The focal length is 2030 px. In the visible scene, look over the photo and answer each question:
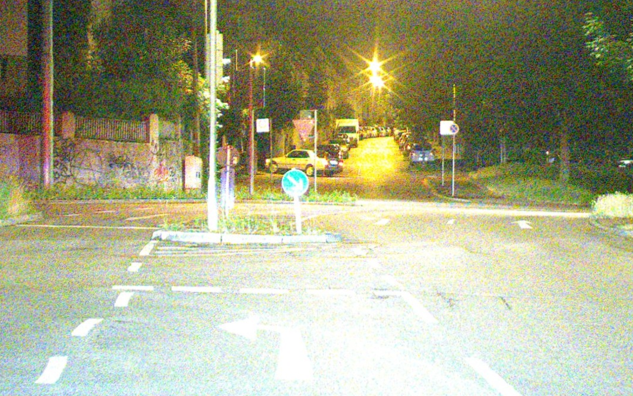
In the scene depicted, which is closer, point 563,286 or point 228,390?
point 228,390

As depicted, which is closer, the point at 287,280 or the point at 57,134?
the point at 287,280

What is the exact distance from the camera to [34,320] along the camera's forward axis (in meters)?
17.6

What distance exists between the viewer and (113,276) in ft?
75.9

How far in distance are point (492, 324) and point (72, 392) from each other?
20.3 ft

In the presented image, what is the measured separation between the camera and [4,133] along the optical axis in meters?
59.9

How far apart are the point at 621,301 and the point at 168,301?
475cm

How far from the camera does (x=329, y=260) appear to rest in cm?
2727

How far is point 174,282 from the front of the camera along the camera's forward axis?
72.7 feet

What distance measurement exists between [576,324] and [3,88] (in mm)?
47921

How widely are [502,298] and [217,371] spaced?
786cm

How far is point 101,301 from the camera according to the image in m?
19.4

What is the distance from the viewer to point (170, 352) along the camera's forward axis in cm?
1489

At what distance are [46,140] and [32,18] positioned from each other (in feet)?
19.8

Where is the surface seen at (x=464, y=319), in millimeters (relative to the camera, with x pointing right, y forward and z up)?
(1338, 18409, -1091)

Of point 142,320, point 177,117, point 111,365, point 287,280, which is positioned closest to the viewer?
point 111,365

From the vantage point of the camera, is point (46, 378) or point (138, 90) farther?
point (138, 90)

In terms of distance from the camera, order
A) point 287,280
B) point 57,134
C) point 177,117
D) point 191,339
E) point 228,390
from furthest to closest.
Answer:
point 177,117 > point 57,134 > point 287,280 > point 191,339 > point 228,390

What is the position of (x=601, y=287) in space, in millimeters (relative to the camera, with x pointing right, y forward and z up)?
(3239, 23082, -1014)

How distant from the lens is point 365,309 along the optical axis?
19.2 metres

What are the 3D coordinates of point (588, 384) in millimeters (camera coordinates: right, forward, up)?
(1792, 13361, -1216)

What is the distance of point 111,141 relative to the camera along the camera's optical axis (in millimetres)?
63211

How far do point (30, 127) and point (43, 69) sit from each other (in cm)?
510
